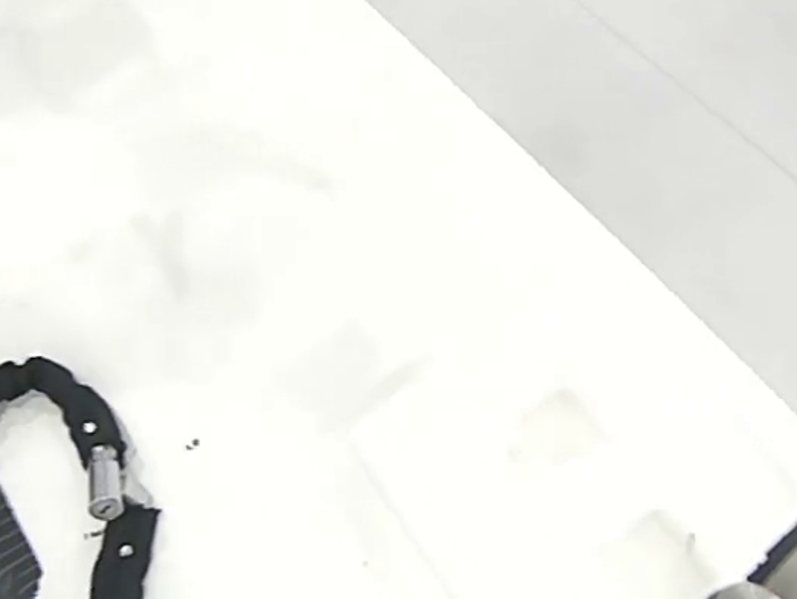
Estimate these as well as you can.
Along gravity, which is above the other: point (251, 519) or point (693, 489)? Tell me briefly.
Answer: It's point (693, 489).
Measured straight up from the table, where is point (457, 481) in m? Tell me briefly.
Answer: Its height is 0.034 m.
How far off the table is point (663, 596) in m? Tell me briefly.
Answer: Its height is 0.029 m.
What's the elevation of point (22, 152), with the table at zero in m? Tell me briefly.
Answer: It's 0.000 m up.
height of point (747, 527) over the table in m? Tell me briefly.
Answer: Its height is 0.029 m.
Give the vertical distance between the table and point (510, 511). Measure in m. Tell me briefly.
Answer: It's 0.032 m up.
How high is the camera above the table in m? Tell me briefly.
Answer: The camera is at 0.438 m.
